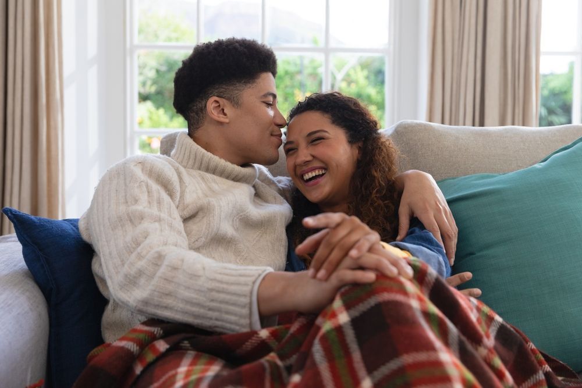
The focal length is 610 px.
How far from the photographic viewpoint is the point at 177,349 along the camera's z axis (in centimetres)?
106

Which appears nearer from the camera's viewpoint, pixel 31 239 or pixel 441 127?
pixel 31 239

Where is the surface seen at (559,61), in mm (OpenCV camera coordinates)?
(1525, -754, 3482)

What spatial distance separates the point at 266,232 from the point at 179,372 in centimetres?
62

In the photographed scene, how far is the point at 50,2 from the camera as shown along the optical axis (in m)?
2.78

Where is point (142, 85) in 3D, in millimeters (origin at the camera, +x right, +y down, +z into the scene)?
(-820, -597, 3381)

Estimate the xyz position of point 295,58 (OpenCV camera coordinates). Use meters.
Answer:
(0.02, -0.76, 3.42)

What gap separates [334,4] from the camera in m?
3.38

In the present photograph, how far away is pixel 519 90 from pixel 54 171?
2.28 meters

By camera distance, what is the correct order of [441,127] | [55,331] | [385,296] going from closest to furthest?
[385,296]
[55,331]
[441,127]

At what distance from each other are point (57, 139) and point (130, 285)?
1.92 metres

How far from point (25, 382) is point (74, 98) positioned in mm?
2122

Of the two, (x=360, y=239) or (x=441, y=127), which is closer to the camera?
(x=360, y=239)

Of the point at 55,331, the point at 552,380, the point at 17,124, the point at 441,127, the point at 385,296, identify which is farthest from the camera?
the point at 17,124

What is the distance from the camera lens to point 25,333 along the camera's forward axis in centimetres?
115

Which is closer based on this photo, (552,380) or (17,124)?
(552,380)

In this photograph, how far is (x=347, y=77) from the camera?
3.44 m

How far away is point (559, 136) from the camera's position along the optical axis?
1.84 m

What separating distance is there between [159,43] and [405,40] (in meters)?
1.34

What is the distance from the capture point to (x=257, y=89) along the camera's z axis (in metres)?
1.69

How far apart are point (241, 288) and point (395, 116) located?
253cm

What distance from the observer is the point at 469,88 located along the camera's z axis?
10.0ft

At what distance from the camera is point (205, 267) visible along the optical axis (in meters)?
1.08
